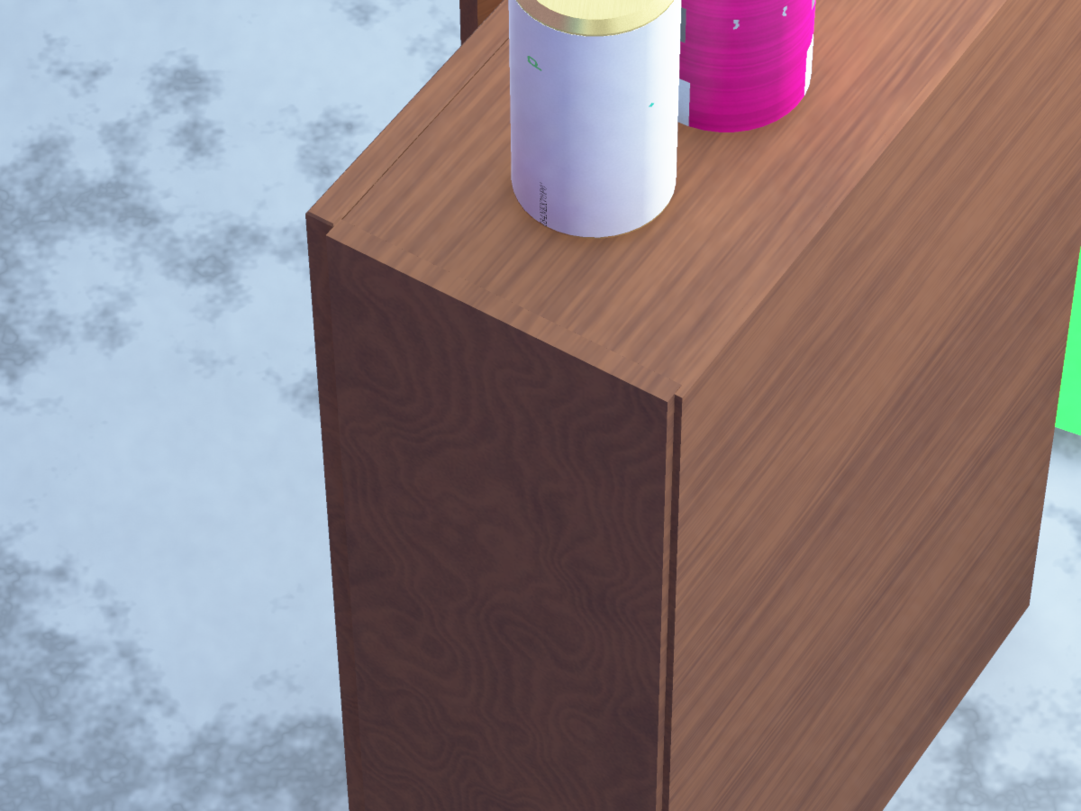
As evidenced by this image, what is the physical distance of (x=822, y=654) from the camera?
1895mm

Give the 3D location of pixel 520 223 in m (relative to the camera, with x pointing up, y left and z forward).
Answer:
(0.073, 0.008, 1.634)

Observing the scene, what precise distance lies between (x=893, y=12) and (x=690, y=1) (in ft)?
0.448

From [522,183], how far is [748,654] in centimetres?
28.0

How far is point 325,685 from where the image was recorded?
2170 millimetres

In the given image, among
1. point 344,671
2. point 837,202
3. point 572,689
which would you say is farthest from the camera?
point 344,671

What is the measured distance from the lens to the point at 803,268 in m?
1.635

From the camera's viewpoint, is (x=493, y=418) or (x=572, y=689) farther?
(x=572, y=689)

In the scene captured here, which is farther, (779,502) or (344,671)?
(344,671)

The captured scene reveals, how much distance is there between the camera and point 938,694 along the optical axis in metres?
2.113

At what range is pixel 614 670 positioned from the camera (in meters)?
1.728

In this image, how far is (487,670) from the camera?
1.788 meters

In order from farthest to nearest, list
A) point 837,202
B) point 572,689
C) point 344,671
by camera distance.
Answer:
point 344,671
point 572,689
point 837,202

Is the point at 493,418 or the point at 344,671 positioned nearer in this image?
the point at 493,418

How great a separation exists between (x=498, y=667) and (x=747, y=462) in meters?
0.171

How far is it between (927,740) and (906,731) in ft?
0.158

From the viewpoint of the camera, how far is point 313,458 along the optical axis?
2.270 metres

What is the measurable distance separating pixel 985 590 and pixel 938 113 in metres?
0.467

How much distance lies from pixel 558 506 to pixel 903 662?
0.409 meters

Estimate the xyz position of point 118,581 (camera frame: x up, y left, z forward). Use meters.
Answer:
(-0.095, 0.229, 2.215)

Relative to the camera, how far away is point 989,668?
7.136 ft

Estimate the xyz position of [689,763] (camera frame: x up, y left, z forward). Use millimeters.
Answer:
(-157, -65, 1788)

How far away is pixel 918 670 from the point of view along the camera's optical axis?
6.754 feet
